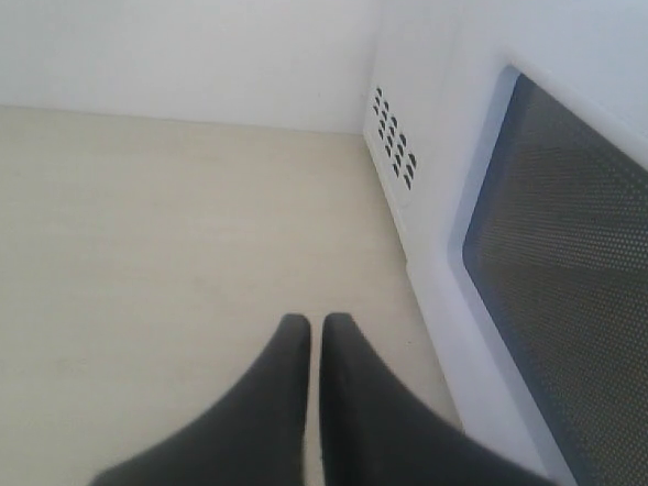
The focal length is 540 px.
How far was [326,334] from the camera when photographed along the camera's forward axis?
0.351 ft

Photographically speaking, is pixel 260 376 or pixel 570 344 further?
pixel 570 344

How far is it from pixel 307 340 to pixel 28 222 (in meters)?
0.419

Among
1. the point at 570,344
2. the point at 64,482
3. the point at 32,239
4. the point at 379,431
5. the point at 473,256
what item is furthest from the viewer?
the point at 32,239

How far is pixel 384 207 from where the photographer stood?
53.7 cm

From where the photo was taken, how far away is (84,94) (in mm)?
608

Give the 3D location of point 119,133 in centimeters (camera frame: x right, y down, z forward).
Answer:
(-22.6, -12.1, 59.9)

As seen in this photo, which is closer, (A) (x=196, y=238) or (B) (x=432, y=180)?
(B) (x=432, y=180)

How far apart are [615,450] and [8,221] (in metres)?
0.447

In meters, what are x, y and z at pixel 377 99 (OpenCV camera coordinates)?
(0.057, -0.153, 0.573)

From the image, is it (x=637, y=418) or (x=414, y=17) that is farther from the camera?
(x=414, y=17)

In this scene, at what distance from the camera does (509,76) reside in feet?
0.966

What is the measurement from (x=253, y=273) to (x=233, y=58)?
28.9cm

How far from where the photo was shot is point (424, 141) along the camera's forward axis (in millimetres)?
418

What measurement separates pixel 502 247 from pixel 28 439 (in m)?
0.274

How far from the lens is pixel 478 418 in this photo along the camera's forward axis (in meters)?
0.309

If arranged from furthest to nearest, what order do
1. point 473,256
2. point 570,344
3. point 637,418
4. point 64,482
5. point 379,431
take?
1. point 473,256
2. point 64,482
3. point 570,344
4. point 637,418
5. point 379,431

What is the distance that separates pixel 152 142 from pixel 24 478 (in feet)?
1.281

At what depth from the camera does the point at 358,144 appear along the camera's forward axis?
2.140 ft

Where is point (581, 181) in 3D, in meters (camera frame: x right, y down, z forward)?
(0.109, -0.026, 0.231)

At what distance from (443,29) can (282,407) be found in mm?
369

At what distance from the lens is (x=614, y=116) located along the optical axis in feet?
0.657

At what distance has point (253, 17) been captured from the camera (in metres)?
0.574
